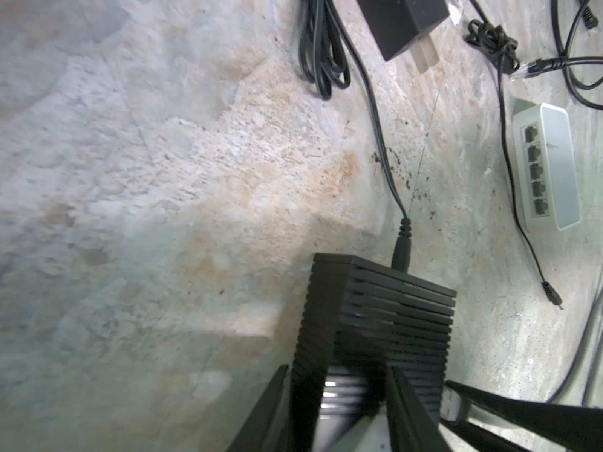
### how far forward must the claw go to be level with the white switch
Roughly is fine.
around 15 centimetres

### To point my fingers straight at the white switch, up or down in my image?
up

### Which way must you shift to be aligned with the white switch: left or right?
right

